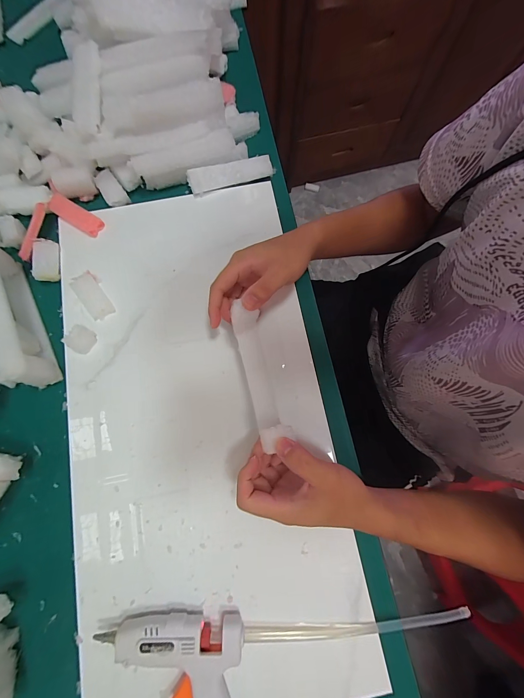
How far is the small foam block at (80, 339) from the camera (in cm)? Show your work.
Edges: (69, 330), (92, 348)
Actual size ≈ 3.6 cm
Size in the image = √((92 - 69)² + (348 - 330)²) = 29 px
Focal length ≈ 280 px
Depth = focal length · actual size / size in the image = 280 · 3.6 / 29 = 34.8 cm
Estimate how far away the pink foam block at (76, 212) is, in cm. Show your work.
Edges: (50, 199), (101, 231)
Actual size ≈ 8.3 cm
Size in the image = √((101 - 50)² + (231 - 199)²) = 60 px
Depth = focal length · actual size / size in the image = 280 · 8.3 / 60 = 38.7 cm
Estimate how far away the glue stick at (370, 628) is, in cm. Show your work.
Edges: (243, 636), (471, 617)
Actual size ≈ 23.2 cm
Size in the image = √((471 - 243)² + (636 - 617)²) = 229 px
Depth = focal length · actual size / size in the image = 280 · 23.2 / 229 = 28.4 cm
